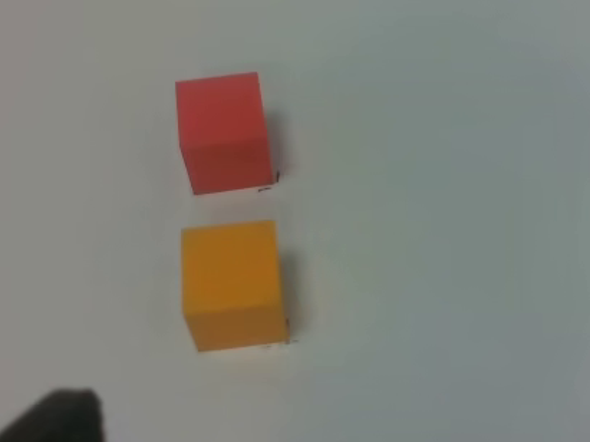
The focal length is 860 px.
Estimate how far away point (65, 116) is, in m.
0.457
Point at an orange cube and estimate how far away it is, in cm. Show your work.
Location: (233, 283)
Edges: (224, 226), (238, 346)
Size in pixels = sqrt((238 - 224)^2 + (346 - 226)^2) = 121 px
Physical size: about 5.2 cm
Depth = focal length * physical size / size in pixels = 860 * 5.2 / 121 = 37.0 cm
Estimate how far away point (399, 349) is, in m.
0.378
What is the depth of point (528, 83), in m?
0.463
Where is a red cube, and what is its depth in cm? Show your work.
Location: (220, 111)
Edges: (215, 78), (230, 190)
Size in pixels = sqrt((230 - 215)^2 + (190 - 78)^2) = 113 px
Physical size: about 5.5 cm
Depth = focal length * physical size / size in pixels = 860 * 5.5 / 113 = 41.9 cm
